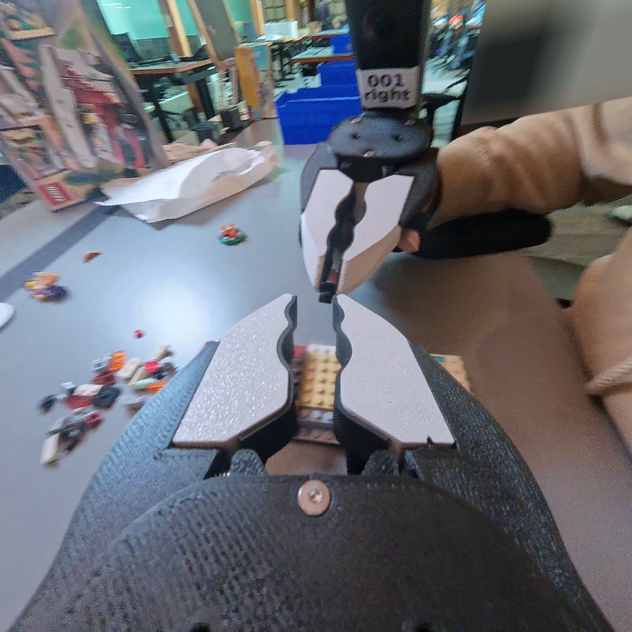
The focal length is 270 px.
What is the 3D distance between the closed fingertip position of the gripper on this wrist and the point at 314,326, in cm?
9.7

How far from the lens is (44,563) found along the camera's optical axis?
14.0 centimetres

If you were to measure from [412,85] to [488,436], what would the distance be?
0.692 feet

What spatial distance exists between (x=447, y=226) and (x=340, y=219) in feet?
0.573

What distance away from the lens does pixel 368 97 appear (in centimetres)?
18.9

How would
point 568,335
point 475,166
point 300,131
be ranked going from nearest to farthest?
point 568,335 < point 475,166 < point 300,131

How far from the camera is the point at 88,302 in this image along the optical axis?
28.0 centimetres

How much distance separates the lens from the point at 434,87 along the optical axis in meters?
2.722

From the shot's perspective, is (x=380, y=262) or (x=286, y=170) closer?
(x=380, y=262)

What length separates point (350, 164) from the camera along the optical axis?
187 mm

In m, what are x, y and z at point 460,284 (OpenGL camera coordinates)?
(0.144, 0.031, -0.264)

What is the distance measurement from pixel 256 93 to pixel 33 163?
77.7cm

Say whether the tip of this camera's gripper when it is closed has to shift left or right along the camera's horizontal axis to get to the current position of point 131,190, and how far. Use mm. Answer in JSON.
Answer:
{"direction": "left", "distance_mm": 288}

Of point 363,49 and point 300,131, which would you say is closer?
point 363,49

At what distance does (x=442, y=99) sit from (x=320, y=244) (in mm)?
1418

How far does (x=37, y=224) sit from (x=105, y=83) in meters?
0.245

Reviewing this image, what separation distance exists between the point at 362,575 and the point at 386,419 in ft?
0.107

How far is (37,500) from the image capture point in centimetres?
16.0

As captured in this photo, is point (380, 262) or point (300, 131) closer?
point (380, 262)

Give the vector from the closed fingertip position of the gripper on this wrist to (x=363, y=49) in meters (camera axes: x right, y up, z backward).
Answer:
(0.029, 0.150, -0.014)

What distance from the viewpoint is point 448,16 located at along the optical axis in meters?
3.963

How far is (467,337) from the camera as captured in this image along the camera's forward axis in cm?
22.1

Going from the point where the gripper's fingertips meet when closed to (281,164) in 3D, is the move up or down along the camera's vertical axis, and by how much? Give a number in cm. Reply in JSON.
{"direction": "up", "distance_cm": 29.4}

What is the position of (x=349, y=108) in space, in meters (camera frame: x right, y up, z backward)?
(0.074, 0.455, -0.582)

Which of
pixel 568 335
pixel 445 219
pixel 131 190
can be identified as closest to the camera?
pixel 568 335

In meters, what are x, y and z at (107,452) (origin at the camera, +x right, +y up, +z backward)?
(-0.139, -0.091, -0.177)

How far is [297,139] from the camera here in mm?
655
